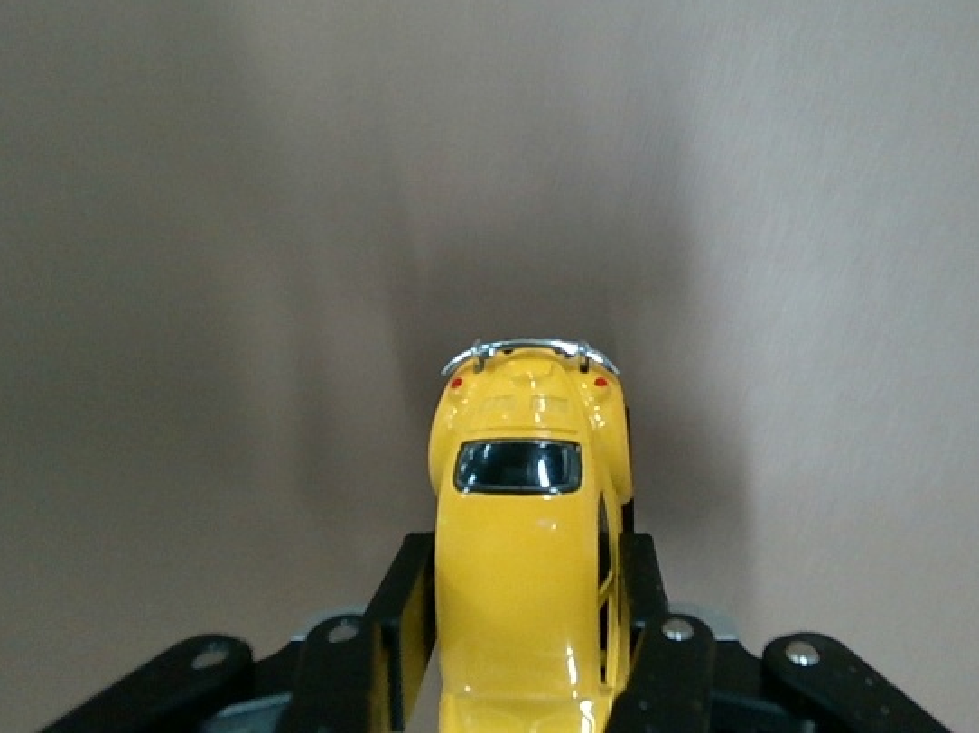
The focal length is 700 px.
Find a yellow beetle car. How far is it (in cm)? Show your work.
Pixel: (531, 479)
Edge pixels: (436, 536), (620, 536)
Size in pixels = 620 − 436 = 184 px
True size ≈ 4.0 cm
Distance = focal length × true size ÷ size in pixels = 700 × 4.0 ÷ 184 = 15.2 cm
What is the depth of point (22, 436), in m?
0.197
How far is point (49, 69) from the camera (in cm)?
18.5
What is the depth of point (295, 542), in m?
0.194
